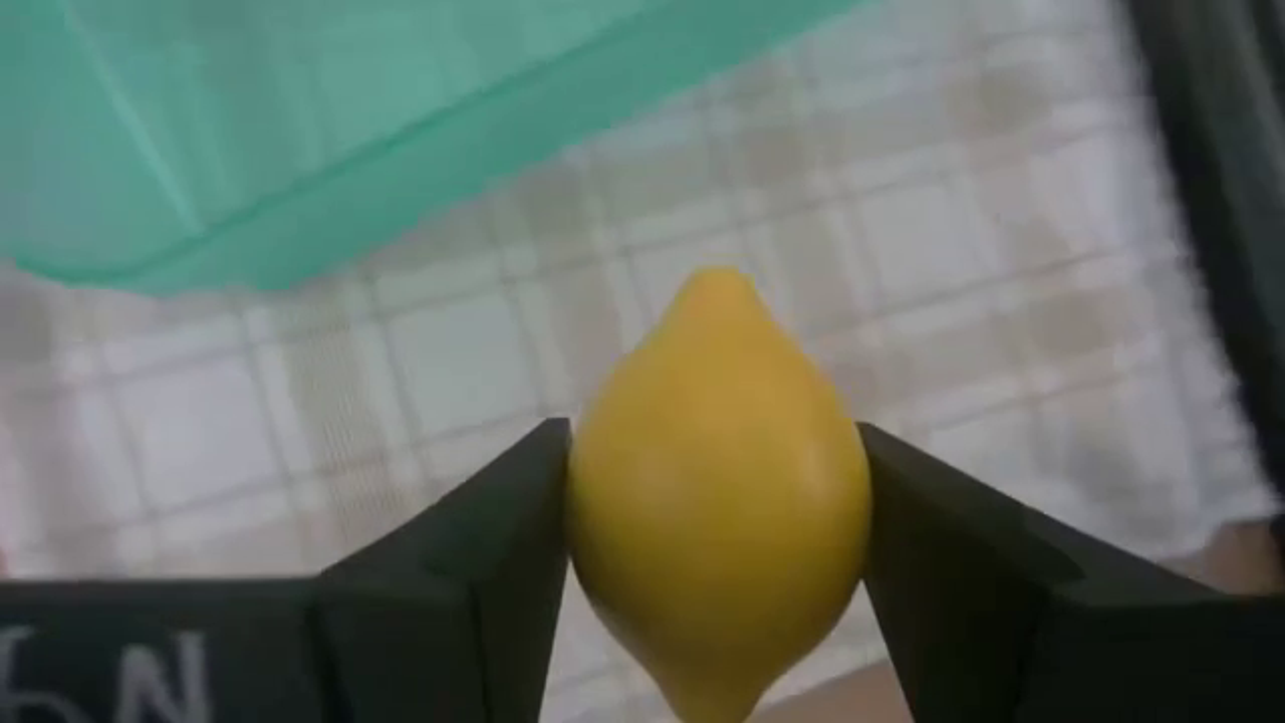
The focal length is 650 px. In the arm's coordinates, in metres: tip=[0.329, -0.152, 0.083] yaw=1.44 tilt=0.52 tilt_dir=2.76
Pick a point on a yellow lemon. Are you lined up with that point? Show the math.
Yellow lemon: at (717, 493)
Going straight down, the gripper lands at: (703, 464)
Error right in the image: about -0.006 m, after correcting for the viewing angle (in raw pixels, the point is right of the landing spot)
Error up in the image: about -0.003 m
Image right, in the arm's axes = (cos(yaw), sin(yaw)) = (cos(1.44), sin(1.44)) = (0.130, 0.991)
Image up, in the arm's axes = (-sin(yaw), cos(yaw)) = (-0.991, 0.130)
Move = error right * image right + error up * image up = -0.006 * (0.130, 0.991) + (-0.003) * (-0.991, 0.130) = (0.002, -0.006) m
New position = tip + move = (0.329, -0.152) + (0.002, -0.006) = (0.331, -0.158) m
Length of the move = sqrt(0.002^2 + (-0.006)^2) = 0.006 m
Lined up (within 0.02 m)? 0.006 < 0.02, so yes
